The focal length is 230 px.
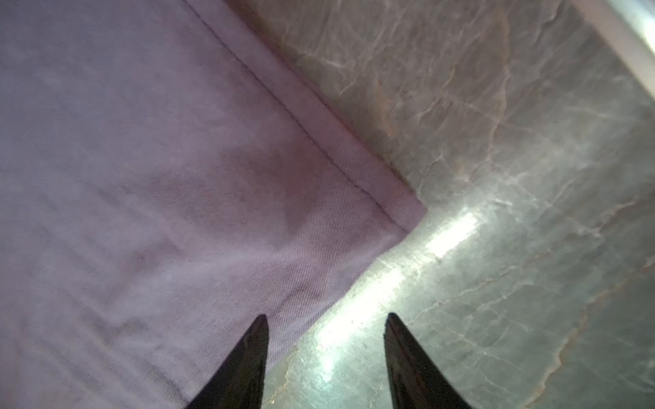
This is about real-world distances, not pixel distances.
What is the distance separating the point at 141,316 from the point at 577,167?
260 millimetres

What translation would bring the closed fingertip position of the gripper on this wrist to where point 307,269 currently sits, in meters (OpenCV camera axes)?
(-0.009, -0.012, 0.037)

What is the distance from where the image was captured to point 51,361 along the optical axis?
20.1 cm

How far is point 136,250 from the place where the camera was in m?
0.147

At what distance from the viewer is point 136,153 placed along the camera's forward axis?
0.428ft

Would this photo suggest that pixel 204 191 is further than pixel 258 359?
Yes

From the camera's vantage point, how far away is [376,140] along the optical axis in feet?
0.357

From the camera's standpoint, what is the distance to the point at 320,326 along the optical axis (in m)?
0.143

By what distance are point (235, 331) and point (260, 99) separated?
13.8cm

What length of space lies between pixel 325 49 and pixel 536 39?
0.083m

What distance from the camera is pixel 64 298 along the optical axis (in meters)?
0.174

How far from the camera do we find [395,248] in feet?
0.397

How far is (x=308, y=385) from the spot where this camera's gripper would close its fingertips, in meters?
0.096

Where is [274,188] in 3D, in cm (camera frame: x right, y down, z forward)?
(-2.7, -0.5, 12.3)

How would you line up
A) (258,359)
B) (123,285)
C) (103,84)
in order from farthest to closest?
(123,285) → (103,84) → (258,359)

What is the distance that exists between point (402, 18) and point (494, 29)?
3.5cm

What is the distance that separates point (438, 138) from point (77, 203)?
21.6 cm

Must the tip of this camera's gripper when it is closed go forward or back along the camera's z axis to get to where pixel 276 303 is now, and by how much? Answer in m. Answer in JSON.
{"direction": "forward", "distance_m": 0.049}

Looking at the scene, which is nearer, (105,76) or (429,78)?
(429,78)

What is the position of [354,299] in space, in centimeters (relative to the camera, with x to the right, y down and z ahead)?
(1.8, 5.5, 13.4)

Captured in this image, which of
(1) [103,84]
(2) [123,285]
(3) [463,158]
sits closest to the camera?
(3) [463,158]

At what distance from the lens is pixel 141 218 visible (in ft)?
0.461

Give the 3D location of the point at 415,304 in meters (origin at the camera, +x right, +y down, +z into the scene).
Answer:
(0.050, 0.055, 0.127)

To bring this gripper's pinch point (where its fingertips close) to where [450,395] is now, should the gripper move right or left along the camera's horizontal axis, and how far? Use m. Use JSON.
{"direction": "right", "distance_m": 0.033}

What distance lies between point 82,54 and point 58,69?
0.020 m

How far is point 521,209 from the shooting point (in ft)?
0.343

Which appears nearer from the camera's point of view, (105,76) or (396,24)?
(396,24)
